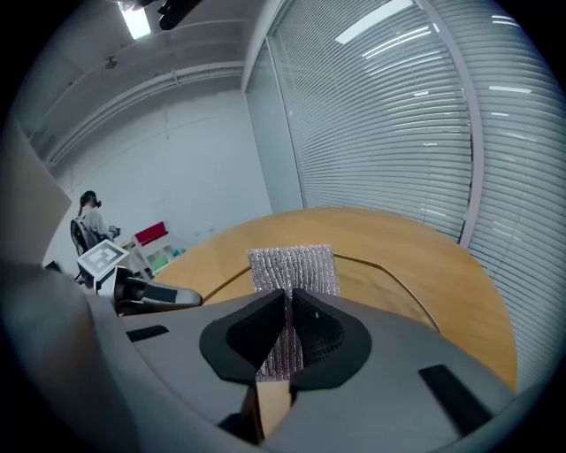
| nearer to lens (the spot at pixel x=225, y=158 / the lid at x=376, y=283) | lid at x=376, y=283 |
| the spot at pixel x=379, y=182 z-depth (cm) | 49.7 |
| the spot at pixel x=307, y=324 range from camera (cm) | 8.2 |
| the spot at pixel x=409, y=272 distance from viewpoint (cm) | 21.0 |
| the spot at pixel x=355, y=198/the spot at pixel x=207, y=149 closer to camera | spot at pixel x=355, y=198 |
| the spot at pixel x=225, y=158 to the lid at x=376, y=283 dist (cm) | 217.9 |
